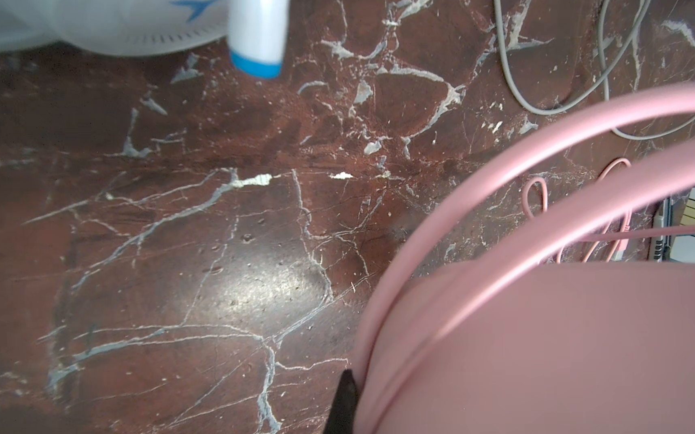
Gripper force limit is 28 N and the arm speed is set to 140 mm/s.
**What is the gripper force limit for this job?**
The gripper force limit is 28 N.

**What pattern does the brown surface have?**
It has pale, branching veins like marble.

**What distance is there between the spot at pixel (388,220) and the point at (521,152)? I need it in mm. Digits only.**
146

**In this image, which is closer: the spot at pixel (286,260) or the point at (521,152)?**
point at (521,152)

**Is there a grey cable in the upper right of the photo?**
Yes, a grey cable loops across the upper right.

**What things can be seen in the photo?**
A large pink object, cables, white items, a marbled surface

